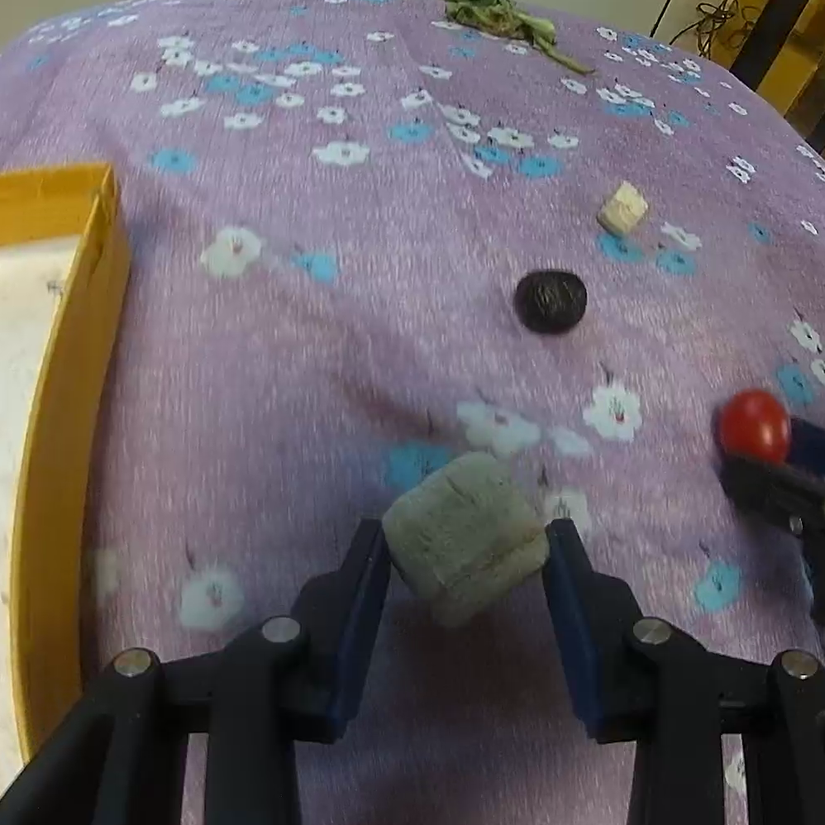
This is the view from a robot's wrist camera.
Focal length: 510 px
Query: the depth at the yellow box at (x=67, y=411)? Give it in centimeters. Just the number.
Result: 10.4
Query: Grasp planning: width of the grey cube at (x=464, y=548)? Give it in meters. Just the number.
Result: 0.033
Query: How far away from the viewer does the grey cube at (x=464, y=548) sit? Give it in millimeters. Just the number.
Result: 102
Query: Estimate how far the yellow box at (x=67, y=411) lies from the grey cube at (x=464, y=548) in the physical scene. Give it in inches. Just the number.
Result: 4.2
